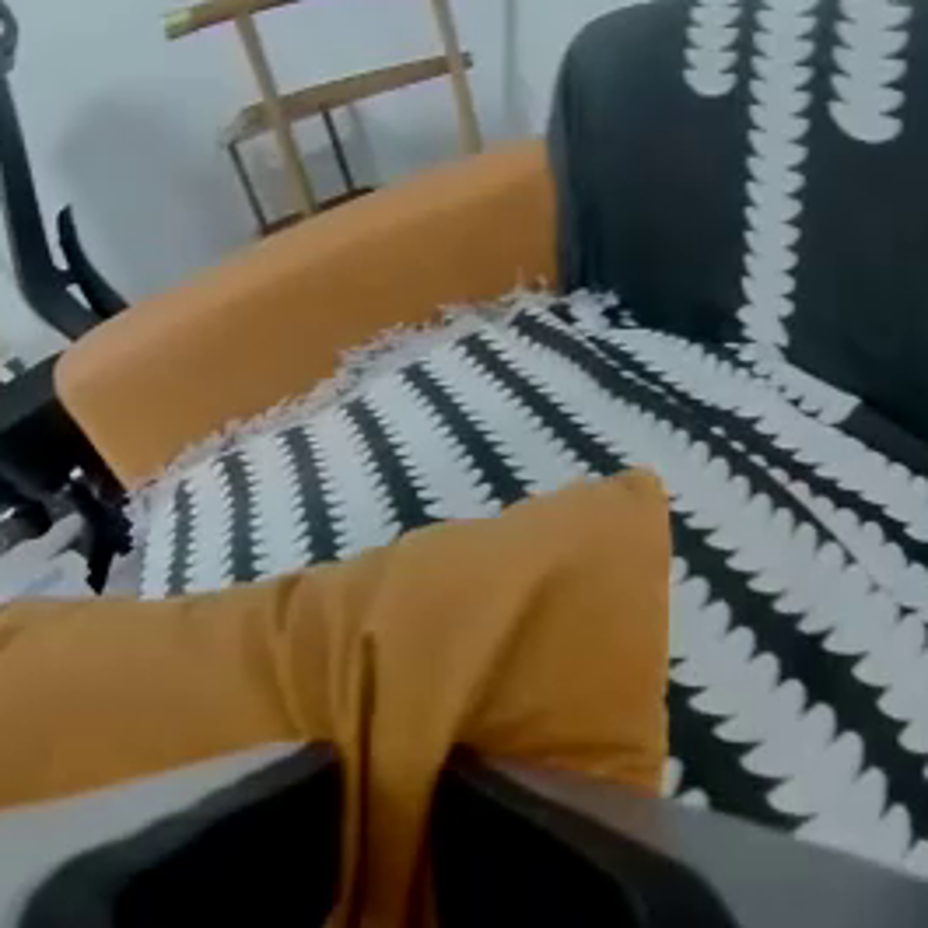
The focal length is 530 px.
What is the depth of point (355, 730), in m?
0.102
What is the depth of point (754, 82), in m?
0.268
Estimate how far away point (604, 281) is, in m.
0.506
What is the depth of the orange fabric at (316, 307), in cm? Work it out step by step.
Actual span ≈ 13.3 cm
Edge pixels: (281, 231), (339, 354)
Span in pixels = √((339 - 281)² + (354 - 231)²) = 136 px
Depth = focal length · actual span / span in pixels = 530 · 13.3 / 136 = 51.8 cm
